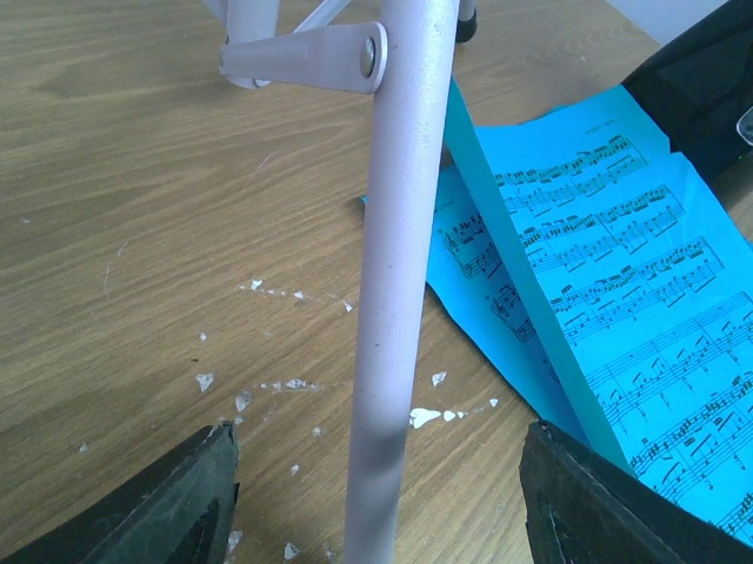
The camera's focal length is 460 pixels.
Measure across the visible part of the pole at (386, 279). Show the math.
True span ≈ 1.2 cm
Endpoints: (361, 277), (423, 284)
Span in the image = √((423 - 361)² + (284 - 277)²) = 62 px
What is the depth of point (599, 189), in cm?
28.8
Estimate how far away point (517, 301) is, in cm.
22.6
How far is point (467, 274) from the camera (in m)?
0.222
